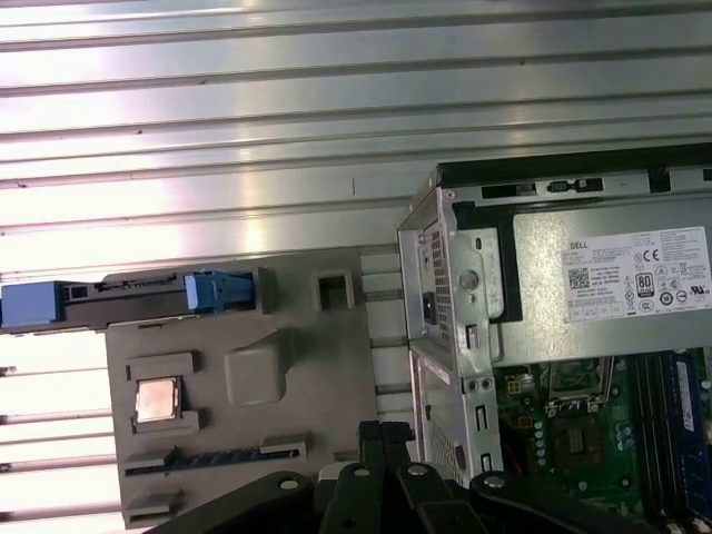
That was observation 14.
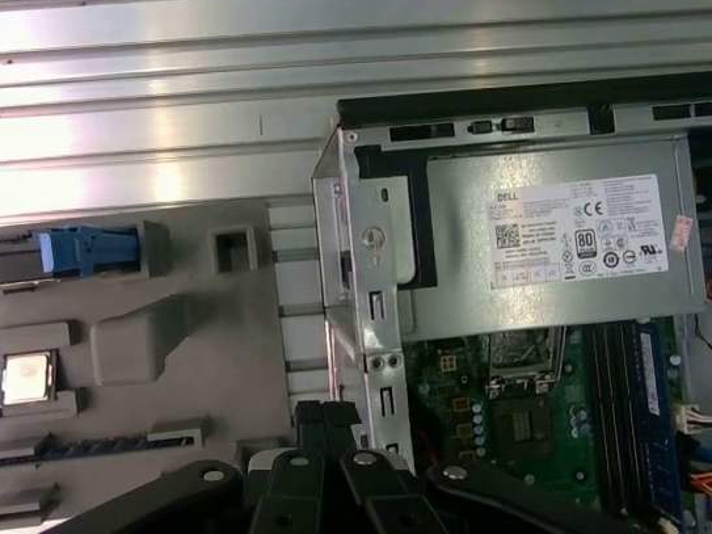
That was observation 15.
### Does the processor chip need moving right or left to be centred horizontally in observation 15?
right

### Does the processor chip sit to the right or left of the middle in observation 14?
left

